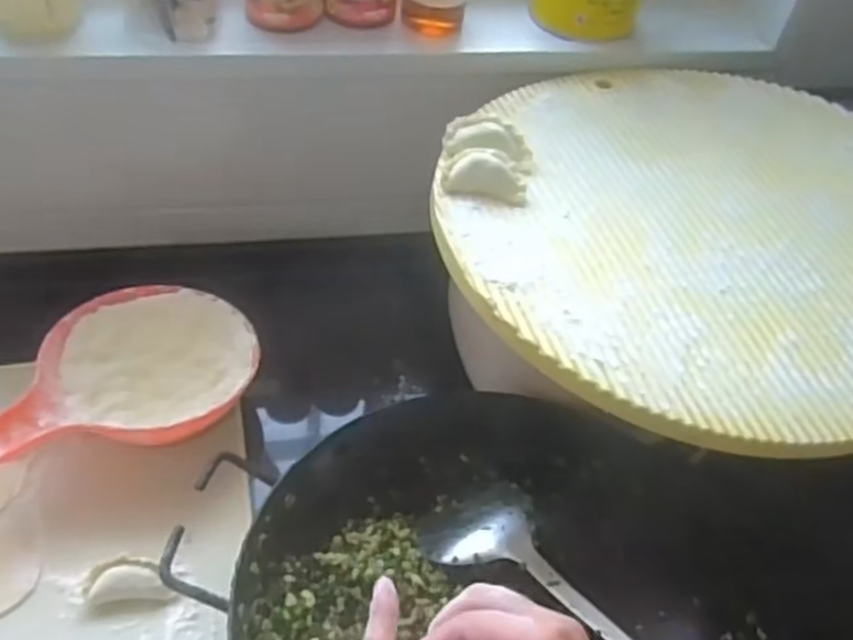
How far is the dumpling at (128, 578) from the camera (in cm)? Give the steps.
Opposite edges: (83, 599), (172, 591)
Physical size ≈ 6.4 cm
Size in the image = √((172 - 83)² + (599 - 591)²) = 89 px
Focal length ≈ 800 px
Depth = focal length · physical size / size in the image = 800 · 6.4 / 89 = 57.5 cm
